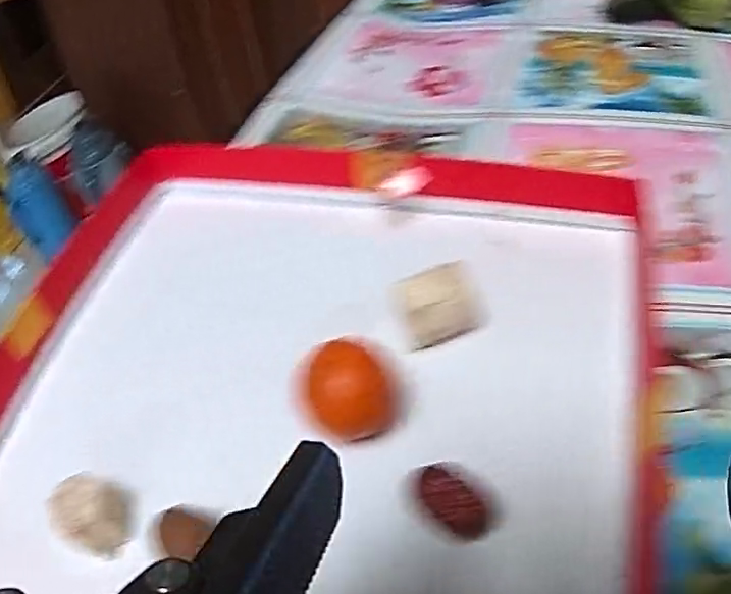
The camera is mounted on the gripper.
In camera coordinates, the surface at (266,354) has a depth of 10 inches.
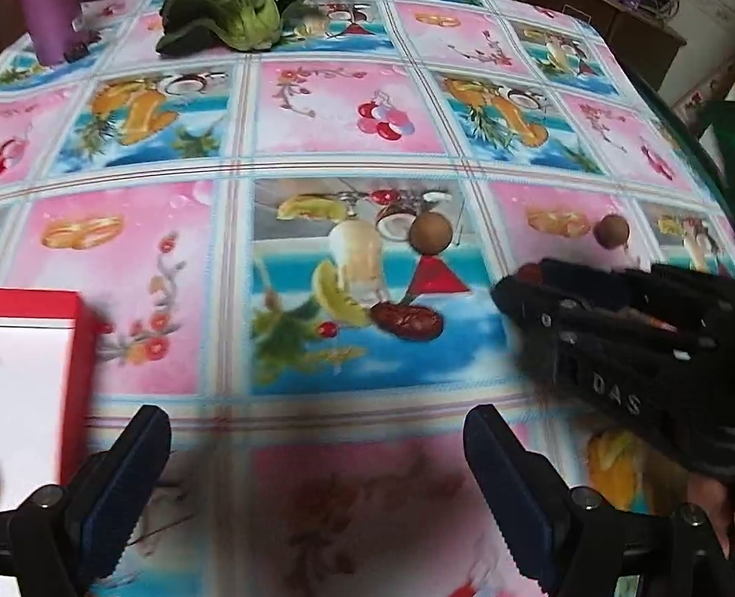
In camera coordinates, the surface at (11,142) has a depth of 9 inches.
